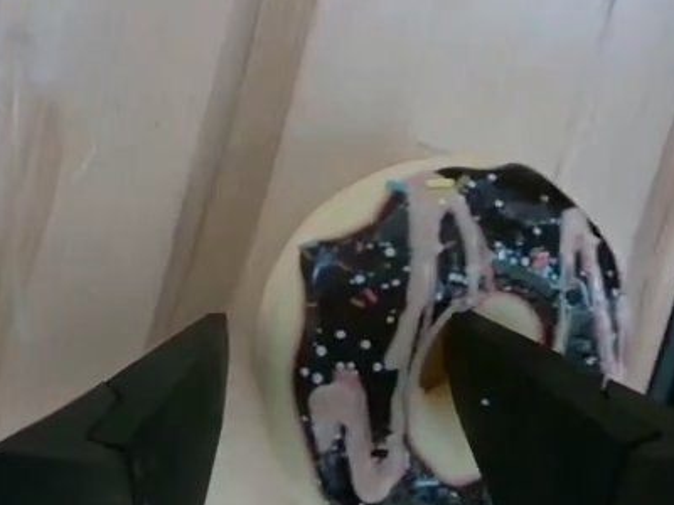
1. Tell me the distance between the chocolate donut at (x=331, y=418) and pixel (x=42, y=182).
67 mm
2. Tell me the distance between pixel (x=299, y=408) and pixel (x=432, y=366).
26 mm
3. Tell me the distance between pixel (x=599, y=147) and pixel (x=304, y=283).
94 mm
